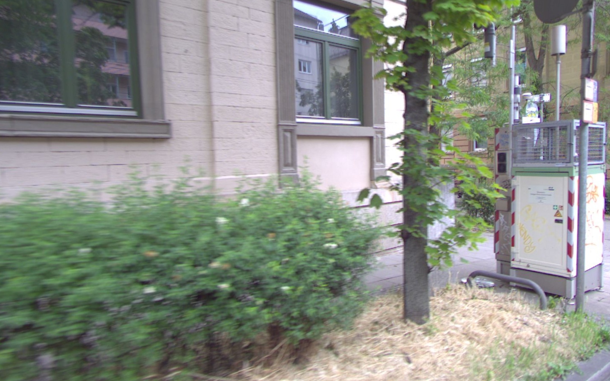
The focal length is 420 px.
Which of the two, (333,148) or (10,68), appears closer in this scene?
(10,68)

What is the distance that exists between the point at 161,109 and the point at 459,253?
5.48 metres

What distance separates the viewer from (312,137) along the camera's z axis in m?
6.22

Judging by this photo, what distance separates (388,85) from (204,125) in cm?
269

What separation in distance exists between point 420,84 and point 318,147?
3162 mm

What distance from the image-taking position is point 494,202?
299 centimetres

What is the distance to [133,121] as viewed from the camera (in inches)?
190

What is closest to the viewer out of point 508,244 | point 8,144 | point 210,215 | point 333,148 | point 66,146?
point 210,215

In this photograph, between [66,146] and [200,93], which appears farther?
[200,93]

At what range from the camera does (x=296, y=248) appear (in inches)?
233

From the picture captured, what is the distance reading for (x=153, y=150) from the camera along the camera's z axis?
4.93 metres

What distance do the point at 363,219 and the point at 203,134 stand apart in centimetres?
310

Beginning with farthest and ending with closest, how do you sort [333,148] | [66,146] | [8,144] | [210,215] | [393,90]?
[333,148] > [66,146] > [8,144] > [393,90] > [210,215]

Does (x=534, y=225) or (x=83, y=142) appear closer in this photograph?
(x=83, y=142)

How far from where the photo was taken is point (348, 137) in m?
6.59

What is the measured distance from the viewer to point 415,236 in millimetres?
4338

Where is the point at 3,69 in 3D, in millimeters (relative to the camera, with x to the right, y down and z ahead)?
(-3094, -1196, 4504)

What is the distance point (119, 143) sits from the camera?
15.4 ft

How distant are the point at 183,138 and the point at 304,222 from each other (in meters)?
2.01

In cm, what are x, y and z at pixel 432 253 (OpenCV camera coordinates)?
(230, 108, 739)

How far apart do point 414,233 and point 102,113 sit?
144 inches

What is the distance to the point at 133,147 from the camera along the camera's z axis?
480cm

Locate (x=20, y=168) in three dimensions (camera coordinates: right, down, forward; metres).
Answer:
(-2.72, -0.21, 4.19)
